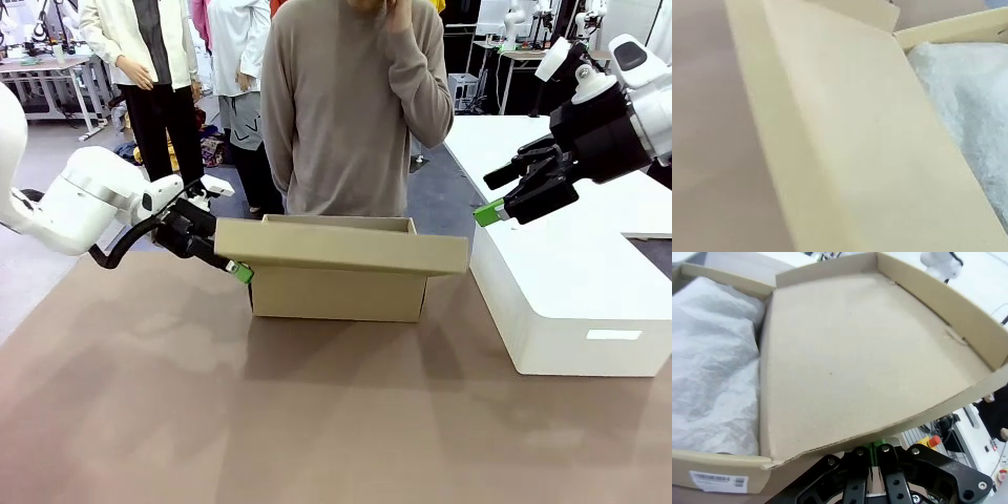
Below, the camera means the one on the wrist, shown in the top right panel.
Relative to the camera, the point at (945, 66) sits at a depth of 0.533 m.
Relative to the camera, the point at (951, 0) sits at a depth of 0.748 m.
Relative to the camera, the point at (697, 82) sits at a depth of 0.690 m.
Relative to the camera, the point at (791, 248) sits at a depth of 0.514 m.
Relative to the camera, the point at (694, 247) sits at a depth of 0.528 m.
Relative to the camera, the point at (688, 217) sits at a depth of 0.553 m.
